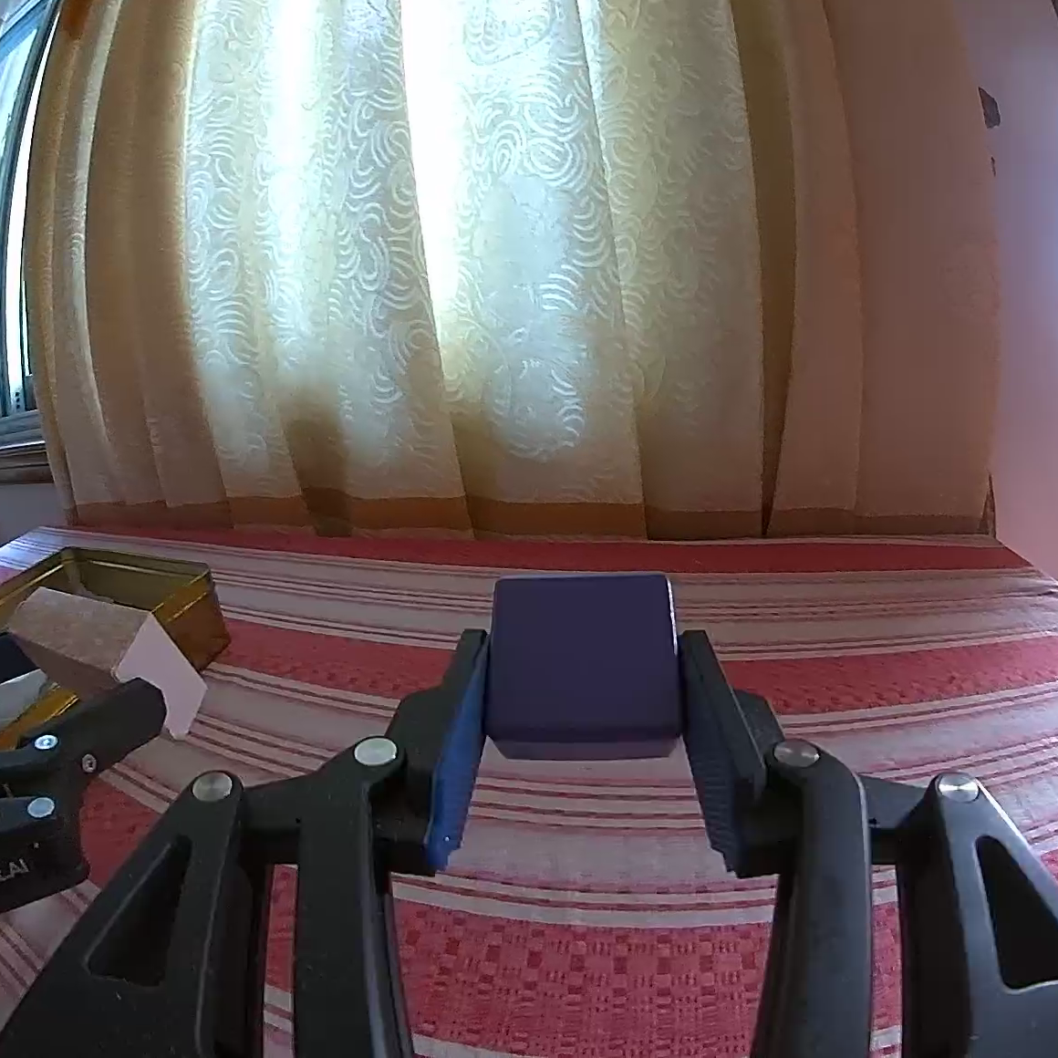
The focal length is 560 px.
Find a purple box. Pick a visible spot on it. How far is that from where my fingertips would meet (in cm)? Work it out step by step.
Where the fingertips would meet: pixel (584, 655), depth ≈ 12.9 cm
Purple box: pixel (581, 652), depth ≈ 11.1 cm
Forward = object depth − fingertip depth = 11.1 − 12.9 = -1.8 cm
Right of the fingertips ≈ -0.1 cm
Down from the fingertips ≈ -0.6 cm
Distance = √(forward² + right² + down²) = √((-1.8)² + (-0.1)² + (-0.6)²) = 1.9 cm
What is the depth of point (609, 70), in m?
0.377
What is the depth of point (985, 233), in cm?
36.1
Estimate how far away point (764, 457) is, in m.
0.460
